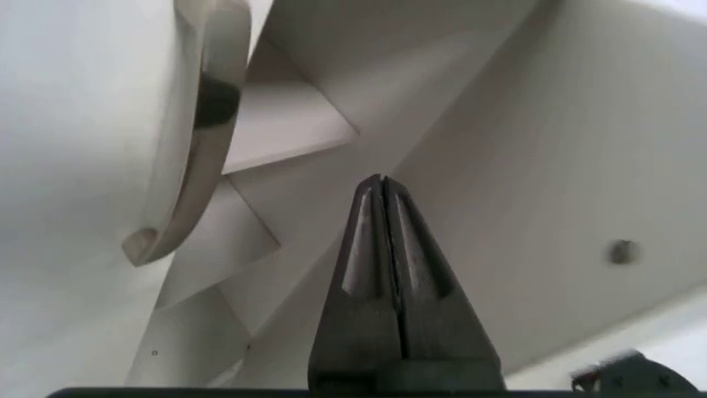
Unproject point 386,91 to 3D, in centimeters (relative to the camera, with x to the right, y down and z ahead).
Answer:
(3.7, -11.0, 34.9)

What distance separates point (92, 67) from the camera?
0.082 metres

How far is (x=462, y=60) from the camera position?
0.304m

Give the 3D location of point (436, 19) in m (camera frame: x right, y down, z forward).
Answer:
(0.074, -0.154, 0.296)

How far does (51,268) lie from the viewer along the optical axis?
106 mm

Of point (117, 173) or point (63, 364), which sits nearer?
point (117, 173)

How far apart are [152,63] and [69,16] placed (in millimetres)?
21

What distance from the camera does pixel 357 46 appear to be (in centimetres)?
34.1

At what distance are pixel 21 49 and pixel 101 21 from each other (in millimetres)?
16

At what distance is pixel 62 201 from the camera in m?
0.097

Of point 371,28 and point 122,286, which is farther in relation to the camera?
point 371,28

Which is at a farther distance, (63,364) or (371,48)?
(371,48)

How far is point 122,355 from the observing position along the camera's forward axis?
0.585ft

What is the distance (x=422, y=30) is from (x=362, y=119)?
0.106 meters

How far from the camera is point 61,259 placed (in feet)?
0.351

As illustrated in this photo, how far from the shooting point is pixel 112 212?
111mm

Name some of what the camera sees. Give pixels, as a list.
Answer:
- inner shelf [286, 122]
